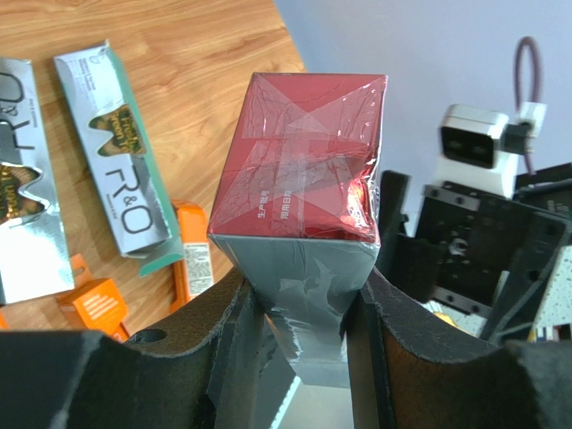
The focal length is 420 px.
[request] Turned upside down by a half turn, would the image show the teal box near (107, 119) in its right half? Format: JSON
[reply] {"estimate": "yes"}
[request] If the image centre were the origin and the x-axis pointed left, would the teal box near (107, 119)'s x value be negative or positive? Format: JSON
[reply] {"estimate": "positive"}
